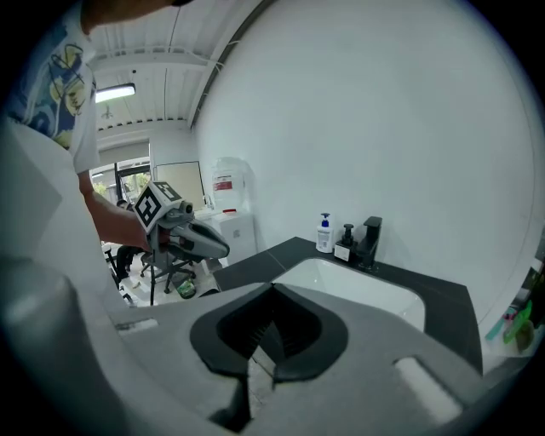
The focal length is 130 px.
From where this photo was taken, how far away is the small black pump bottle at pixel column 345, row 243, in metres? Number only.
0.438
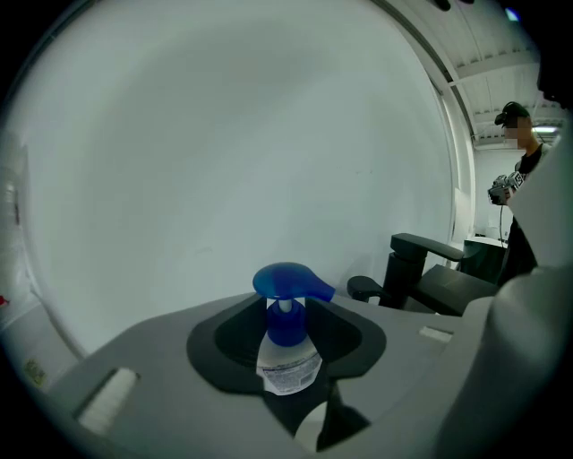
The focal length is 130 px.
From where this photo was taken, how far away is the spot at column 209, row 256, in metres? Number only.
0.131
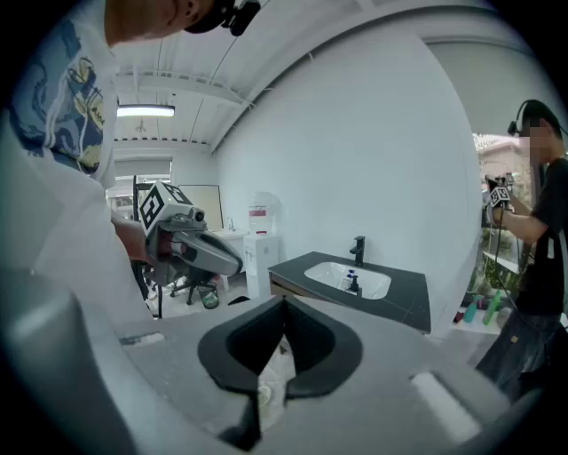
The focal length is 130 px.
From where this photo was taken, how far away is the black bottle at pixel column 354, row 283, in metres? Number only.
0.634
